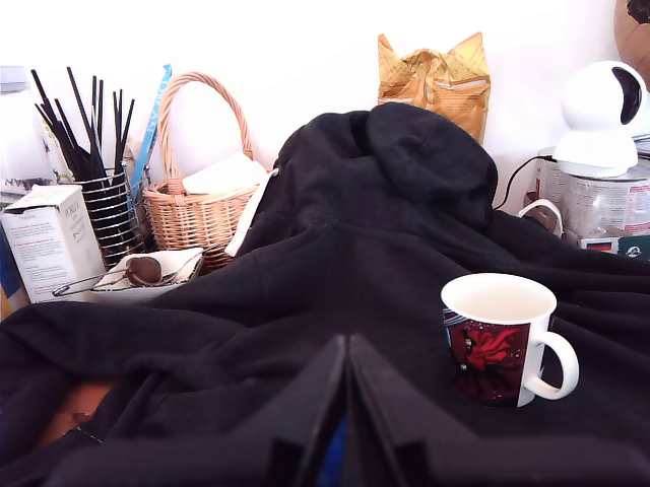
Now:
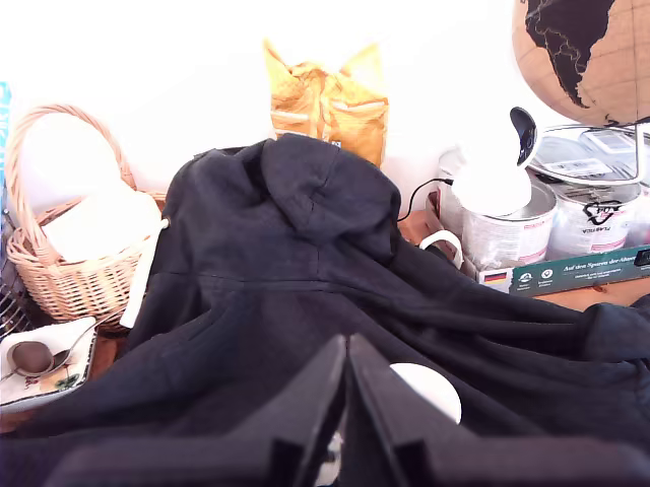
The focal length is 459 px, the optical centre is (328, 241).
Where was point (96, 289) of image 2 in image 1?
[210, 222]
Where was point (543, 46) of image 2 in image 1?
[646, 21]
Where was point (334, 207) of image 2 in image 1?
[430, 166]
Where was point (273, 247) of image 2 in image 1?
[369, 192]
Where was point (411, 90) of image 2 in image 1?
[513, 84]
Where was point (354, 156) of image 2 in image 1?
[454, 125]
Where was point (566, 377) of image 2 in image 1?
out of view
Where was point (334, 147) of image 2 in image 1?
[434, 114]
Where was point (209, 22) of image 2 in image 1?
[333, 19]
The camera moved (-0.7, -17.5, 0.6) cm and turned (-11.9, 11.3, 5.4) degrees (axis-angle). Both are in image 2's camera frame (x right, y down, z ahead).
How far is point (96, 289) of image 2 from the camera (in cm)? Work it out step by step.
In image 1: (210, 222)
Lens distortion: small
Without the rotation = (210, 222) rotated by (11.9, -11.3, -5.4) degrees = (95, 136)
Disparity in y = 136 - 289 = -153 px
Pixels from centre = 136 - 241 = -105 px
Depth = (focal length · move down - pixels from centre · move ahead) / disparity = (459 · (-17.5) - (-105) · 0.6) / (-153) = (-8032.5 - (-63)) / (-153) = -7969.5 / (-153) = 52.1 cm
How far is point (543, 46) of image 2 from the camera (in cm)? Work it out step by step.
In image 1: (646, 21)
Lens distortion: small
Without the rotation = (646, 21) rotated by (11.9, -11.3, -5.4) degrees = (532, -104)
Disparity in y = -104 - 46 = -150 px
Pixels from centre = -104 - 241 = -345 px
Depth = (focal length · move down - pixels from centre · move ahead) / disparity = (459 · (-17.5) - (-345) · 0.6) / (-150) = (-8032.5 - (-207)) / (-150) = -7825.5 / (-150) = 52.2 cm
